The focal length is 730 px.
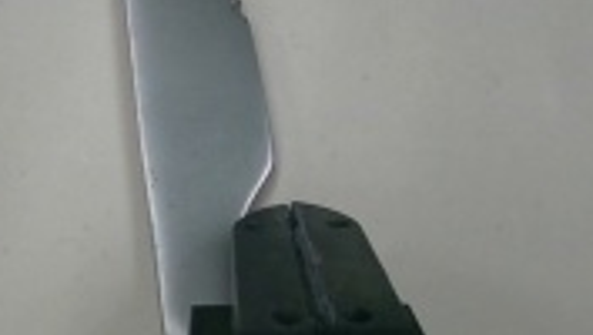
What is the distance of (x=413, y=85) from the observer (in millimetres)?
132

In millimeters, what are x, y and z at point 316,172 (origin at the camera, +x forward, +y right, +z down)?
(124, 3, 1)

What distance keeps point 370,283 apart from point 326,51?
57 millimetres

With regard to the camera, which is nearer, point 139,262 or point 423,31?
point 139,262

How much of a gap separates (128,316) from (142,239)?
0.01 meters

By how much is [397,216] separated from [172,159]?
0.04 m

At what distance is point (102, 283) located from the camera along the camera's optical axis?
11.2 centimetres

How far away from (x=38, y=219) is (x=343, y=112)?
0.178 feet

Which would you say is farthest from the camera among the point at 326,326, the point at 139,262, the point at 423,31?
the point at 423,31

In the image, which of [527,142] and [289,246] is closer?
[289,246]

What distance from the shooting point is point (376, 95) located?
0.13m

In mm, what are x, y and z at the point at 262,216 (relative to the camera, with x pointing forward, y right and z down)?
(98, -5, 7)

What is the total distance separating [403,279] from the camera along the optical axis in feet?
0.40

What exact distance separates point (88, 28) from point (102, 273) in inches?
1.67

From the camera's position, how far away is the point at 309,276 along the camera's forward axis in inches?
3.33

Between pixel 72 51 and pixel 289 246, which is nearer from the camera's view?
pixel 289 246

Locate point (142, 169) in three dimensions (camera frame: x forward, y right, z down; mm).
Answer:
(118, -26, 0)

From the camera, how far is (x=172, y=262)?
0.11 metres

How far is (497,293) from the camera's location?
0.406ft

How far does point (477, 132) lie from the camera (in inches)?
5.17

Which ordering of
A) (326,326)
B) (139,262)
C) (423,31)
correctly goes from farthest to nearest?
1. (423,31)
2. (139,262)
3. (326,326)

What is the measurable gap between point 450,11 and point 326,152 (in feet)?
0.12

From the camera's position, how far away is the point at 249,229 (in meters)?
0.10
